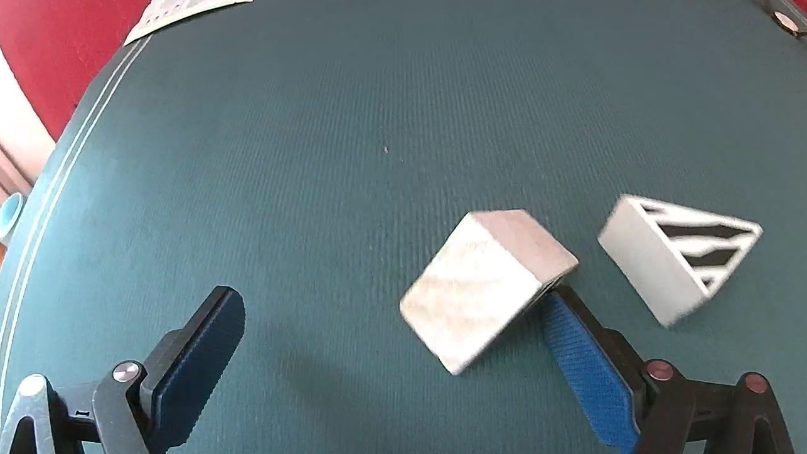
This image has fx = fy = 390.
### Could you tell me how long the plain white block at column 496, row 264 is in the real world (millimeters)?
51

### Camera-to-plain white block at column 496, row 264 range (millimeters)?
101

